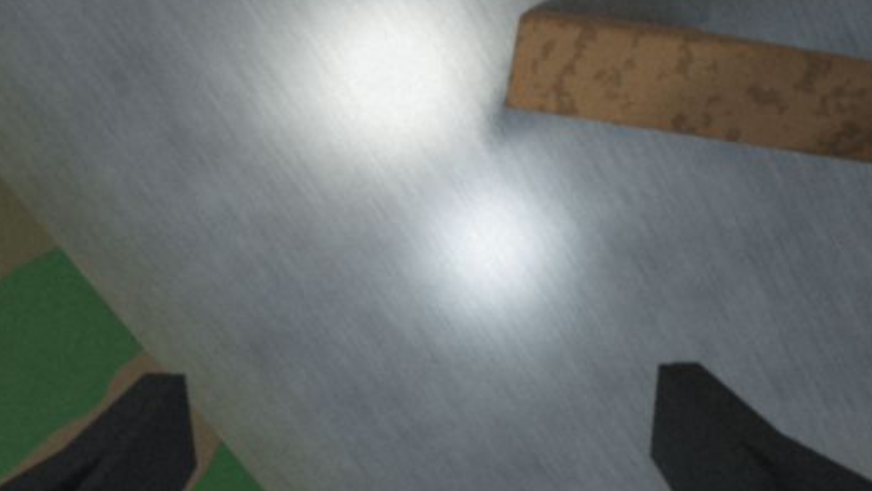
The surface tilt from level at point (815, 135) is 0 deg.
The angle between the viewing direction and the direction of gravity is 27 deg.
